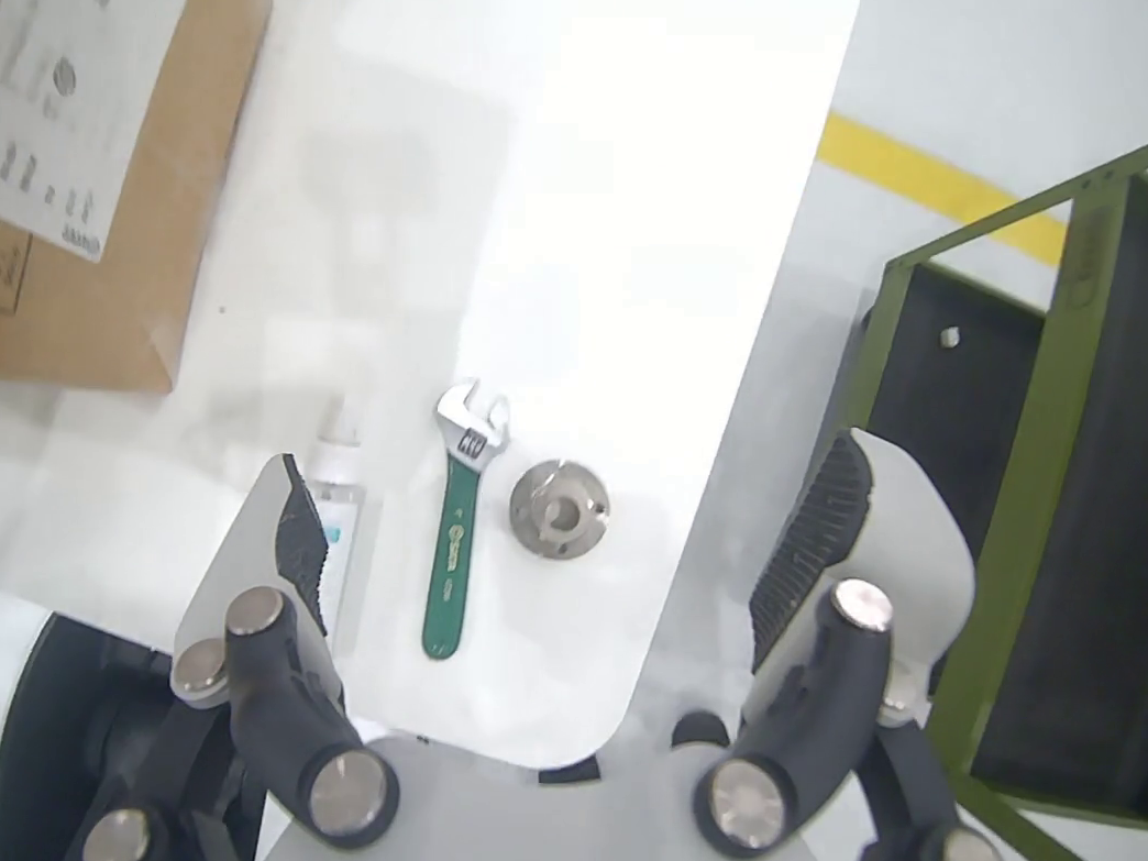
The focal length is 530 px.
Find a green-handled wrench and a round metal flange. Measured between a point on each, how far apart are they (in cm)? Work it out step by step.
Green-handled wrench: pixel (473, 439), depth ≈ 28.9 cm
Round metal flange: pixel (561, 507), depth ≈ 28.4 cm
Offset in the image plane ≈ 6.0 cm
Depth offset = 28.9 - 28.4 = 0.5 cm
Total distance = √(offset in the image plane² + depth offset²) = √(6.0² + 0.5²) = 6.0 cm
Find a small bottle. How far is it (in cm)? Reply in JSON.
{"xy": [337, 463], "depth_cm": 26.7}
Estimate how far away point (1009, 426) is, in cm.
81.9
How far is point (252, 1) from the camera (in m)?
0.267
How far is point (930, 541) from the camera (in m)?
0.081
